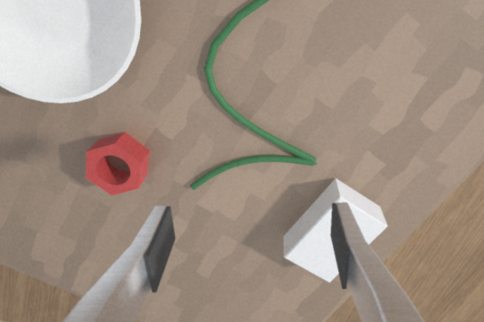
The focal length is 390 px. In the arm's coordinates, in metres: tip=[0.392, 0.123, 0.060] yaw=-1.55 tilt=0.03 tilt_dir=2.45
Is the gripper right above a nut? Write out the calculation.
Nut: pixel (110, 173)
Where the gripper would land: (264, 108)
Gap right in the picture ~ -0.117 m
Gap up in the picture ~ -0.048 m
Picture right, in the arm's axes = (cos(yaw), sin(yaw)) = (cos(-1.55), sin(-1.55)) = (0.021, -1.000)
Picture up, in the arm's axes = (-sin(yaw), cos(yaw)) = (1.000, 0.021)
Move = gap right * picture right + gap up * picture up = -0.117 * (0.021, -1.000) + (-0.048) * (1.000, 0.021) = (-0.050, 0.116) m
New position = tip + move = (0.392, 0.123) + (-0.050, 0.116) = (0.342, 0.239) m
Length of the move = sqrt((-0.050)**2 + 0.116**2) = 0.126 m
Lined up (within 0.02 m)? 0.126 >= 0.02, so no
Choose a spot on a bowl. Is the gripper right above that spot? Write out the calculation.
Bowl: pixel (48, 28)
Where the gripper would land: (264, 108)
Gap right in the picture ~ -0.138 m
Gap up in the picture ~ 0.059 m
Picture right, in the arm's axes = (cos(yaw), sin(yaw)) = (cos(-1.55), sin(-1.55)) = (0.021, -1.000)
Picture up, in the arm's axes = (-sin(yaw), cos(yaw)) = (1.000, 0.021)
Move = gap right * picture right + gap up * picture up = -0.138 * (0.021, -1.000) + 0.059 * (1.000, 0.021) = (0.056, 0.139) m
New position = tip + move = (0.392, 0.123) + (0.056, 0.139) = (0.448, 0.262) m
Length of the move = sqrt(0.056**2 + 0.139**2) = 0.150 m
Lined up (within 0.02 m)? 0.150 >= 0.02, so no
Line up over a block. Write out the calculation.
Block: pixel (316, 229)
Where the gripper would land: (264, 108)
Gap right in the picture ~ 0.038 m
Gap up in the picture ~ -0.087 m
Picture right, in the arm's axes = (cos(yaw), sin(yaw)) = (cos(-1.55), sin(-1.55)) = (0.021, -1.000)
Picture up, in the arm's axes = (-sin(yaw), cos(yaw)) = (1.000, 0.021)
Move = gap right * picture right + gap up * picture up = 0.038 * (0.021, -1.000) + (-0.087) * (1.000, 0.021) = (-0.086, -0.040) m
New position = tip + move = (0.392, 0.123) + (-0.086, -0.040) = (0.306, 0.083) m
Length of the move = sqrt((-0.086)**2 + (-0.040)**2) = 0.095 m
Lined up to begin with (within 0.02 m)? 0.095 >= 0.02, so no
